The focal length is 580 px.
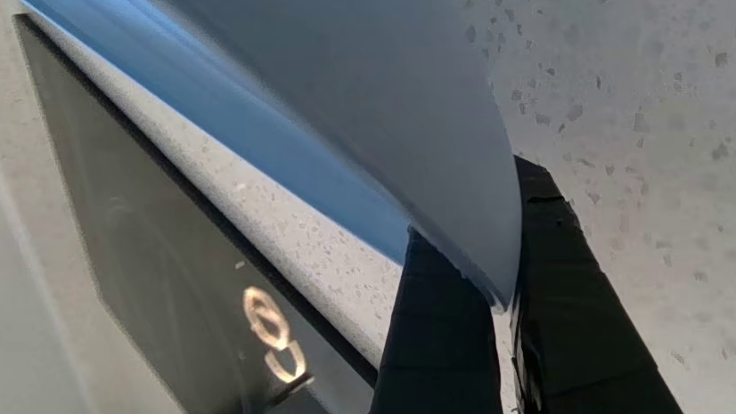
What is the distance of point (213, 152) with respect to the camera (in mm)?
290

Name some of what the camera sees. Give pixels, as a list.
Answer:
- flat black glass cooktop [154,267]

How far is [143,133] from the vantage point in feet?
1.157

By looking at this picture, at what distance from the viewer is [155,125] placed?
1.092 feet

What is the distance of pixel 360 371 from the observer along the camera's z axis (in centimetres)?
24.9

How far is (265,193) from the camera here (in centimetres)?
26.5

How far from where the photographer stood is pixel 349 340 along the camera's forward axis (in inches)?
10.09

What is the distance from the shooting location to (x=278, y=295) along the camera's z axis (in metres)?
0.279

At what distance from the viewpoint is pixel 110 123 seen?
37.2cm
